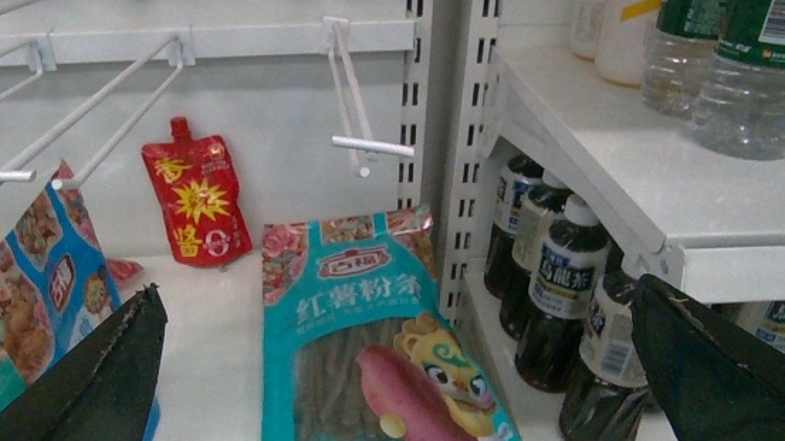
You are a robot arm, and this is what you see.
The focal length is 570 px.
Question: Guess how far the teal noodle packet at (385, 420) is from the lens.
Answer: 43 cm

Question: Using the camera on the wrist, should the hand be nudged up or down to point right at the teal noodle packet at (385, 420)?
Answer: down

